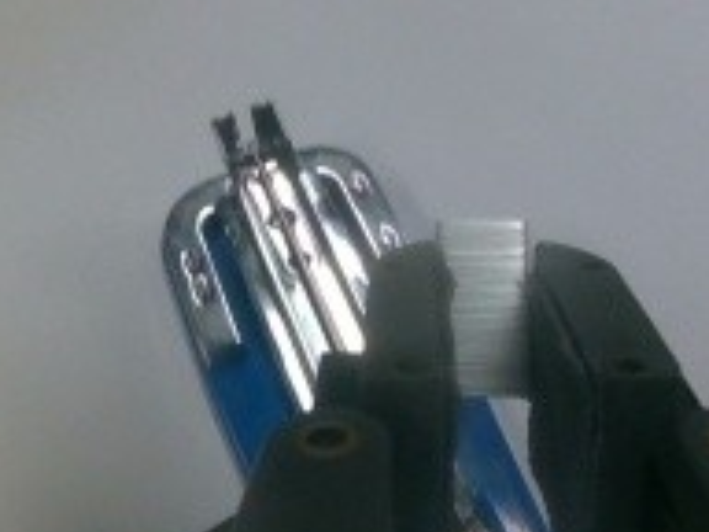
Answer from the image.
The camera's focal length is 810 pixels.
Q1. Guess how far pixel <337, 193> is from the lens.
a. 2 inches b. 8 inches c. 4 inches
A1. b

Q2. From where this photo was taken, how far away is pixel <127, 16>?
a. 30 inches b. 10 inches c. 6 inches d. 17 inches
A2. b

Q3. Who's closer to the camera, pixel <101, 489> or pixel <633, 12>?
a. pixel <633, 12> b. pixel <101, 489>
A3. b

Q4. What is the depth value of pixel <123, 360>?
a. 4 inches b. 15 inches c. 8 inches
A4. c

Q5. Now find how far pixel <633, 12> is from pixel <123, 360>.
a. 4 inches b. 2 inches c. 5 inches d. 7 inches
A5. d

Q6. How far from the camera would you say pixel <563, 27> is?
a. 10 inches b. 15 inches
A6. a

